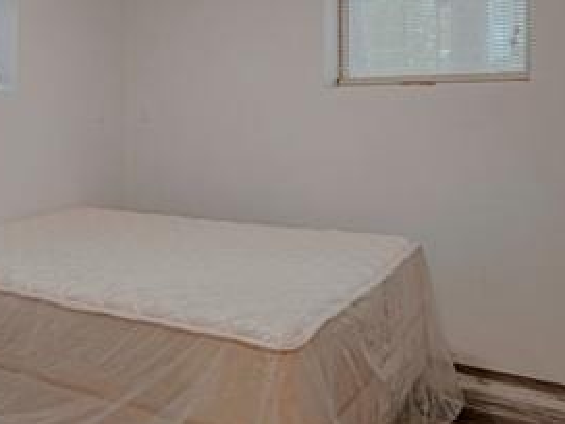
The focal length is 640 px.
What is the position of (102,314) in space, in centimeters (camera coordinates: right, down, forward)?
(-52, 29, 183)

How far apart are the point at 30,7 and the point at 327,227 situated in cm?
197

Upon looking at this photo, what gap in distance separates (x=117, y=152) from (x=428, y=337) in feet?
7.19

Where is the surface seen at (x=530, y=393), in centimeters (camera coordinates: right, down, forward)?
(104, 76, 315)

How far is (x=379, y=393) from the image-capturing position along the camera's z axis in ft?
6.91

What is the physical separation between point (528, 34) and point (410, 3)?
599mm

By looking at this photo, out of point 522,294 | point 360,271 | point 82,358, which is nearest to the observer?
point 82,358

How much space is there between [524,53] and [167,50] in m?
1.95

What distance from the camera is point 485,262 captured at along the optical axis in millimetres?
3282

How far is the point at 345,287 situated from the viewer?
2081 mm

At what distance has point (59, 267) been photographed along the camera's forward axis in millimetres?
2210

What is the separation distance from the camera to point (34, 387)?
76.8 inches

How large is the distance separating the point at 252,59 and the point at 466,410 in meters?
1.99

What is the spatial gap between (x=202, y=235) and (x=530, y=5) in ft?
5.92

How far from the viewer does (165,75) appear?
12.6ft

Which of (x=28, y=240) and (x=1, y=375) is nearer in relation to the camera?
(x=1, y=375)

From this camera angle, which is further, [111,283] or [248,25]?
[248,25]

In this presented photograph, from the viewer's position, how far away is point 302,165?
139 inches

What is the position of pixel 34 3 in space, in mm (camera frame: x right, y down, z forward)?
(-1329, -1118, 3171)

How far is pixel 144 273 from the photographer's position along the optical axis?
2.18 meters

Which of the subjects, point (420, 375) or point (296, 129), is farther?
point (296, 129)

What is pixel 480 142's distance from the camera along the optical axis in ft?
10.4

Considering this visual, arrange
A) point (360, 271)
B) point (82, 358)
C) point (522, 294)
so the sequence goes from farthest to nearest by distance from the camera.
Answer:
point (522, 294) → point (360, 271) → point (82, 358)
